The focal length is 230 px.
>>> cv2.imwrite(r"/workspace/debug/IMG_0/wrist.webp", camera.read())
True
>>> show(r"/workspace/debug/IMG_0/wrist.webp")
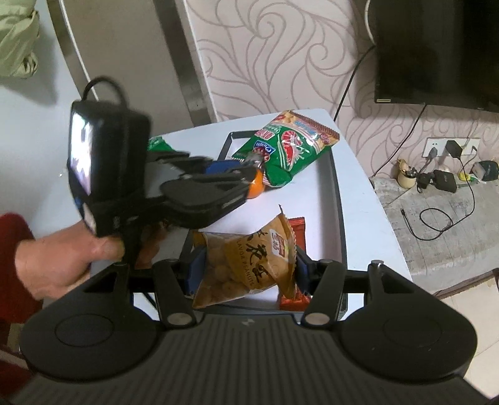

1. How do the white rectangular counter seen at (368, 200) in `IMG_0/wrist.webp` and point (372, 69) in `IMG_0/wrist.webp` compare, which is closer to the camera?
the white rectangular counter seen at (368, 200) in `IMG_0/wrist.webp`
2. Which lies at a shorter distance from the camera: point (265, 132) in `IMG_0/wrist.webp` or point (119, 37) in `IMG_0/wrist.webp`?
point (265, 132) in `IMG_0/wrist.webp`
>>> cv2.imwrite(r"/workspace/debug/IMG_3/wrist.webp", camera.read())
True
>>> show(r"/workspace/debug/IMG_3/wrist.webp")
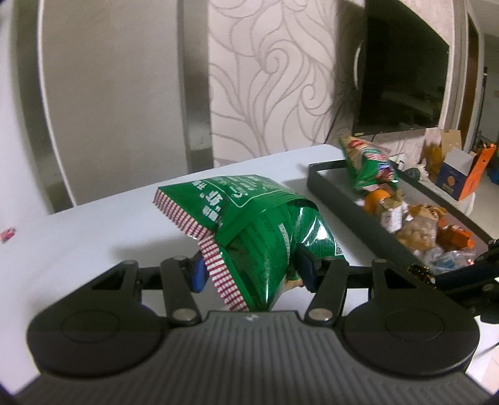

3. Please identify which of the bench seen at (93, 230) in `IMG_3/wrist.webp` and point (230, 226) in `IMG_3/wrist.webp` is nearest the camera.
point (230, 226) in `IMG_3/wrist.webp`
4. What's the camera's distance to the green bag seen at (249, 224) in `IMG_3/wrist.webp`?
11.4 centimetres
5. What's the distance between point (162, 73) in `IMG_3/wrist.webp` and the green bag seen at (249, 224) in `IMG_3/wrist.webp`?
38.6 centimetres
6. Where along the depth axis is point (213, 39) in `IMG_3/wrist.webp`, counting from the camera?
42.3 centimetres
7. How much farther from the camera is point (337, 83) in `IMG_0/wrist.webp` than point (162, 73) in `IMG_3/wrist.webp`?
19.6 centimetres
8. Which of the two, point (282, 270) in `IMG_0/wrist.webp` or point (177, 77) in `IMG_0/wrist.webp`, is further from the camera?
point (177, 77) in `IMG_0/wrist.webp`
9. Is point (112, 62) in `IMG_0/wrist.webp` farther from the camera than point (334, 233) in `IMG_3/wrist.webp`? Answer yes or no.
yes
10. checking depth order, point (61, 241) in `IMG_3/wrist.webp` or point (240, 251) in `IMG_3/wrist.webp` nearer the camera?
point (240, 251) in `IMG_3/wrist.webp`
